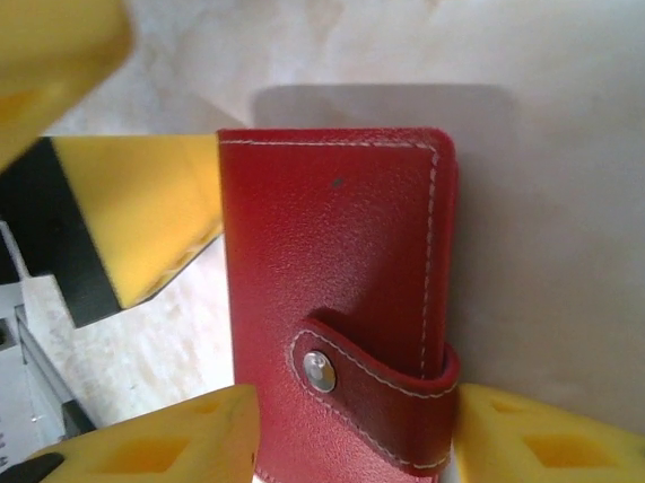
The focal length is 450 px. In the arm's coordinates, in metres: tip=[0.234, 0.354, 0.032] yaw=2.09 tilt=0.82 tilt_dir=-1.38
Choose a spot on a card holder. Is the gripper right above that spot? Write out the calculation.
Card holder: pixel (331, 256)
Spot straight below the gripper: (355, 406)
Error right in the picture ≈ -0.009 m
Error up in the picture ≈ 0.031 m
Picture right, in the arm's axes = (cos(yaw), sin(yaw)) = (cos(2.09), sin(2.09)) = (-0.496, 0.868)
Picture up, in the arm's axes = (-sin(yaw), cos(yaw)) = (-0.868, -0.496)
Move = error right × picture right + error up × picture up = -0.009 × (-0.496, 0.868) + 0.031 × (-0.868, -0.496) = (-0.022, -0.023) m
Target = tip + move = (0.234, 0.354) + (-0.022, -0.023) = (0.212, 0.331) m
Length of the move = √((-0.022)² + (-0.023)²) = 0.032 m
Lined up (within 0.02 m)? 0.032 ≥ 0.02, so no
